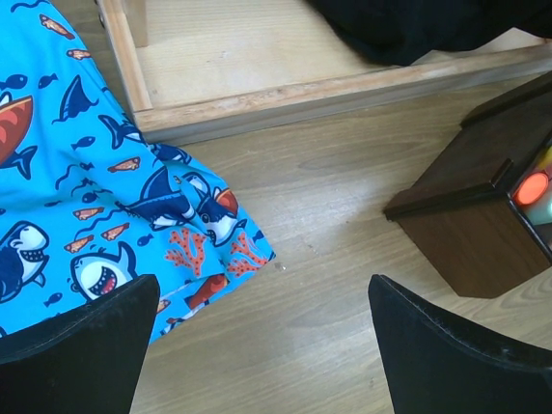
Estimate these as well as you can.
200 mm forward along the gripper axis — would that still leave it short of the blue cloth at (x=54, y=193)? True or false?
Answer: False.
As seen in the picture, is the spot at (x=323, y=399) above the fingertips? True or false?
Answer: False.
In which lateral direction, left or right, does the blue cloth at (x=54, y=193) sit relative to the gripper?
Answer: Easy: left.
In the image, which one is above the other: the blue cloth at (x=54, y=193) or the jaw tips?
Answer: The blue cloth at (x=54, y=193) appears above the jaw tips in the image.
